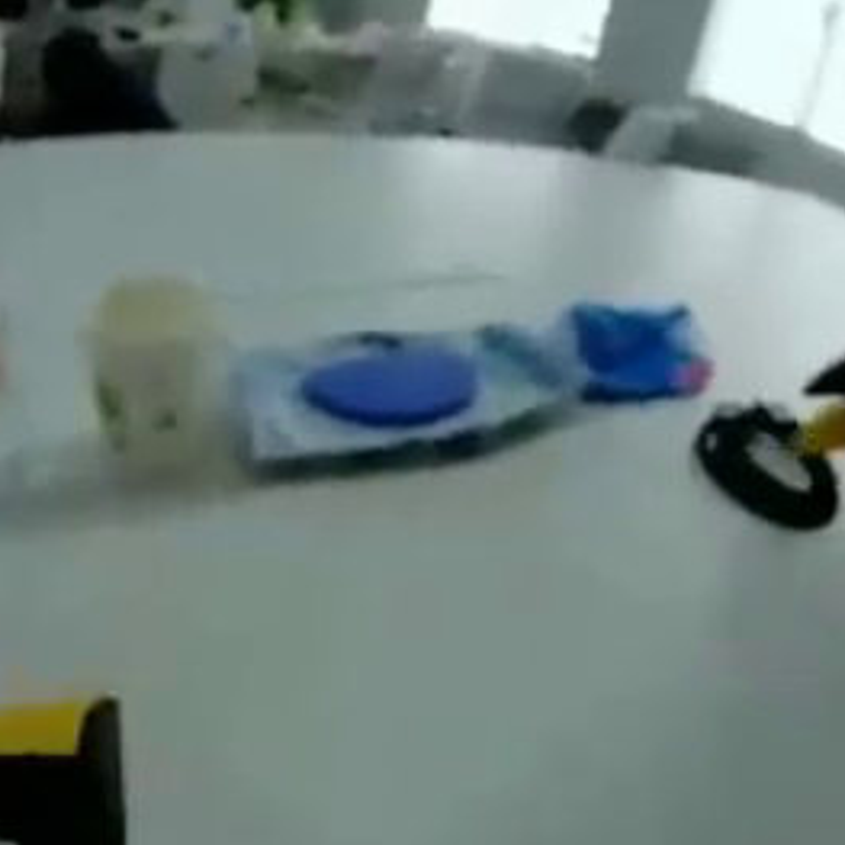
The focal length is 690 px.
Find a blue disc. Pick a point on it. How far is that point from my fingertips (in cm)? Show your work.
Where the fingertips would meet: at (500, 680), depth: about 12.4 cm
Blue disc: at (403, 387), depth: about 39.5 cm
Forward = object depth - fingertip depth = 39.5 - 12.4 = 27.1 cm
Right of the fingertips: about -6.2 cm
Down from the fingertips: about -6.8 cm
Straight-line distance = sqrt(forward^2 + right^2 + down^2) = sqrt(27.1^2 + (-6.2)^2 + (-6.8)^2) = 28.6 cm
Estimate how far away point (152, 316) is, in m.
0.287
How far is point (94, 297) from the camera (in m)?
0.425
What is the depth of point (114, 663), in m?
0.209
